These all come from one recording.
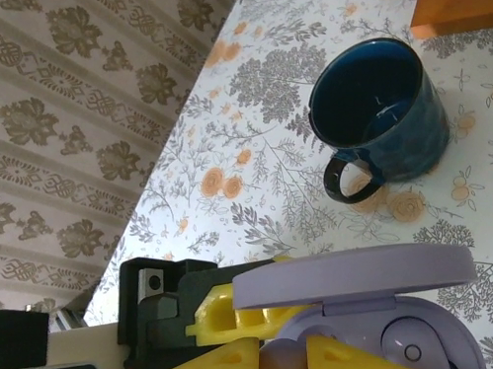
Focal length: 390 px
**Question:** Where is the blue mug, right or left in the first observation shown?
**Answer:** right

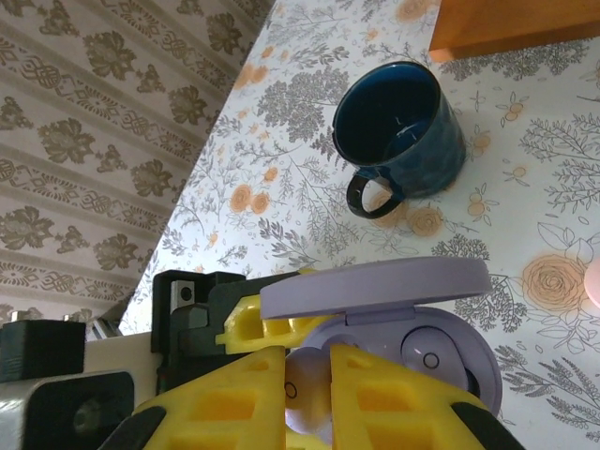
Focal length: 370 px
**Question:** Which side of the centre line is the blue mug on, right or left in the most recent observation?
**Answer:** right

